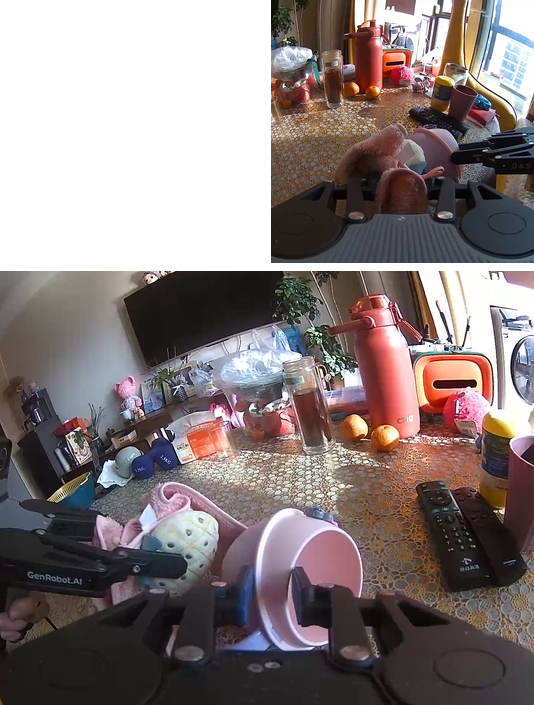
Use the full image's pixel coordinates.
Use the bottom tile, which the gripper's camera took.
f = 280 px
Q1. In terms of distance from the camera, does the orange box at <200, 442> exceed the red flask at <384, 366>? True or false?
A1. true

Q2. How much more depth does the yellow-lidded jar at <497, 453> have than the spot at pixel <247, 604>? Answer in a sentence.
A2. The difference in camera distance, the yellow-lidded jar at <497, 453> minus the spot at pixel <247, 604>, is 11.9 centimeters.

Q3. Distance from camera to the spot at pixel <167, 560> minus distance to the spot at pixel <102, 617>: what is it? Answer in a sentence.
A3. Relative to the camera, the spot at pixel <167, 560> is deeper than the spot at pixel <102, 617> by 10.7 centimeters.

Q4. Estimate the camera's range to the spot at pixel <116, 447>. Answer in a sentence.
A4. Along the camera's viewing axis, the spot at pixel <116, 447> is 204.8 centimeters out.

